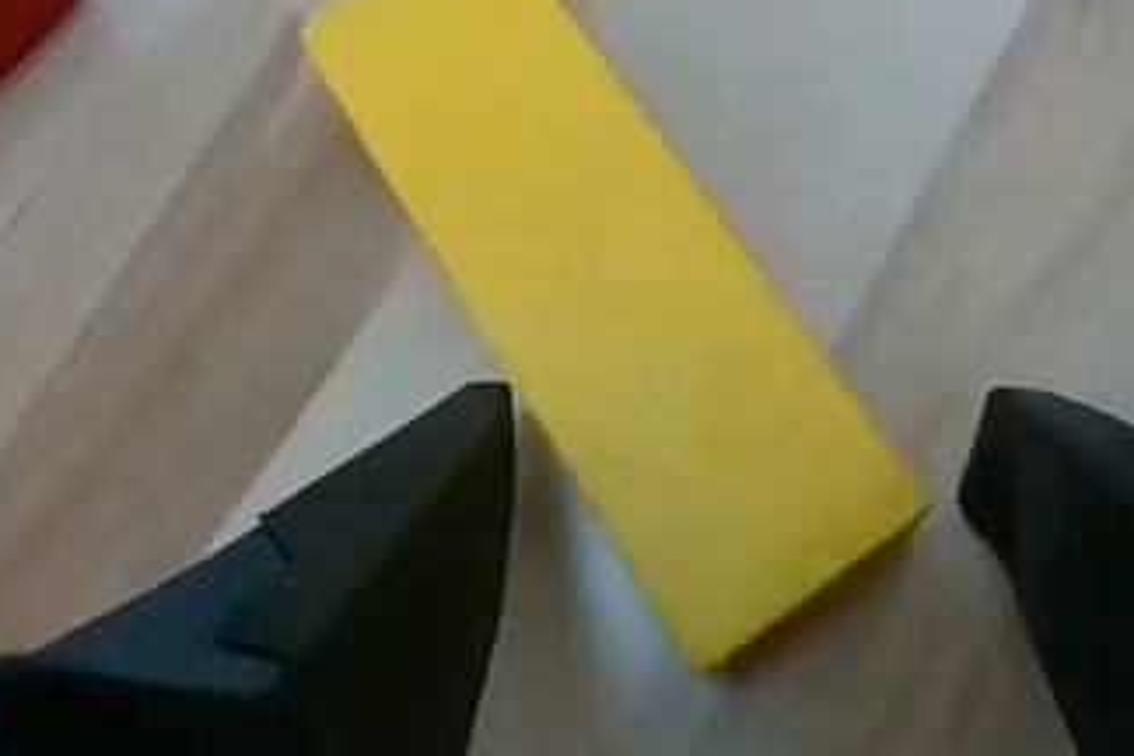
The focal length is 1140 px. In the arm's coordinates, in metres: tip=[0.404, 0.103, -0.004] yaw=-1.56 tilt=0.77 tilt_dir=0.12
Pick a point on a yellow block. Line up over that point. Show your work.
Yellow block: at (747, 484)
Going straight down, the gripper lands at: (748, 445)
Offset right in the image ≈ 0.000 m
Offset up in the image ≈ -0.008 m
Image right, in the arm's axes = (cos(yaw), sin(yaw)) = (cos(-1.56), sin(-1.56)) = (0.011, -1.000)
Image up, in the arm's axes = (-sin(yaw), cos(yaw)) = (1.000, 0.011)
Move = offset right × image right + offset up × image up = 0.000 × (0.011, -1.000) + (-0.008) × (1.000, 0.011) = (-0.008, 0.000) m
New position = tip + move = (0.404, 0.103) + (-0.008, 0.000) = (0.396, 0.103) m
Distance to move = √((-0.008)² + 0.000²) = 0.008 m
Already lined up (within 0.02 m)? 0.008 < 0.02, so yes
